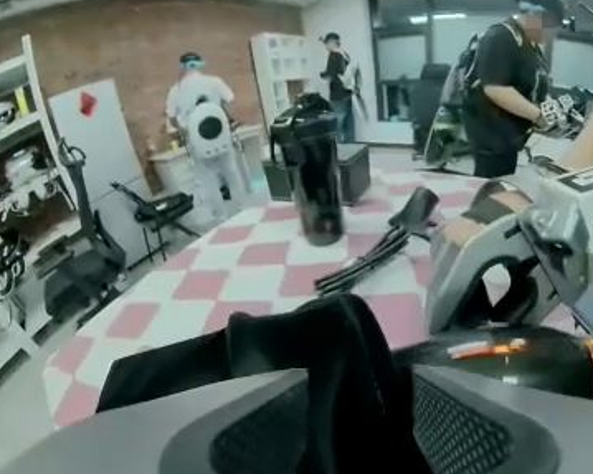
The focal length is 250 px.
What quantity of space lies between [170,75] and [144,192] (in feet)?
4.663

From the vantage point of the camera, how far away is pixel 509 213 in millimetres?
132

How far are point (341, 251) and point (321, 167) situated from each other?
127 mm

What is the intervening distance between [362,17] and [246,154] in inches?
110.51

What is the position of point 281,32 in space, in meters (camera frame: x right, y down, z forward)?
(-0.383, -3.133, 3.327)

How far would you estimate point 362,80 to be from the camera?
141.73 inches

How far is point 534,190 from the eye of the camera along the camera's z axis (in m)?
0.132

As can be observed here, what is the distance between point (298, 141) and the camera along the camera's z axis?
29.9 cm

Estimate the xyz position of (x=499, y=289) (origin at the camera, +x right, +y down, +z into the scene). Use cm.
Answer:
(23.4, 6.3, 22.6)

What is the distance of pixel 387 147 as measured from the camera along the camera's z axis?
3829 mm

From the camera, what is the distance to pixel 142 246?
2195mm

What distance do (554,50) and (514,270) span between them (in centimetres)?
420.2

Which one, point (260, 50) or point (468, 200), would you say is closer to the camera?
point (468, 200)

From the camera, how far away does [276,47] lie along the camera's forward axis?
312.1 centimetres

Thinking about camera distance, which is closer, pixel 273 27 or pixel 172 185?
pixel 172 185

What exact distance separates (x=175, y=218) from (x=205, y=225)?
643 mm

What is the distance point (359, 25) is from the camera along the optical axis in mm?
3159

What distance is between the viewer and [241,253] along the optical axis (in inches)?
16.76

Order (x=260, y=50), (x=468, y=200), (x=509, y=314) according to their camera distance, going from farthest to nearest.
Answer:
(x=260, y=50), (x=468, y=200), (x=509, y=314)

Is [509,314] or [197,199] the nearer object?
[509,314]

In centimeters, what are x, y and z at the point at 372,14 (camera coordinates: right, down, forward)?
(97.1, -352.0, 305.2)

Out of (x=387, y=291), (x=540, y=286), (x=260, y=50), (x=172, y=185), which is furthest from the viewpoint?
(x=260, y=50)

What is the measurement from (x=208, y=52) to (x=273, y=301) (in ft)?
11.476
